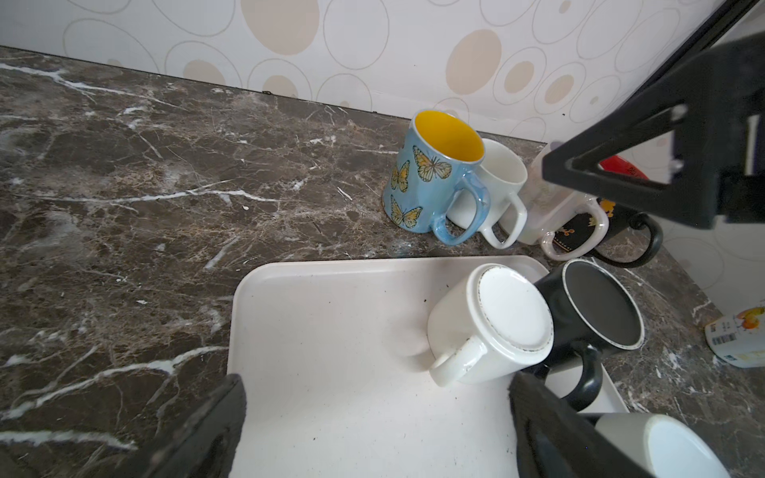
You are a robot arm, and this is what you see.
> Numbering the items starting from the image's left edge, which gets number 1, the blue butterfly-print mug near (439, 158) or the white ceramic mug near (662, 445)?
the blue butterfly-print mug
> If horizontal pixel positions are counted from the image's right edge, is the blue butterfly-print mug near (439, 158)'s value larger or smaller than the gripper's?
smaller
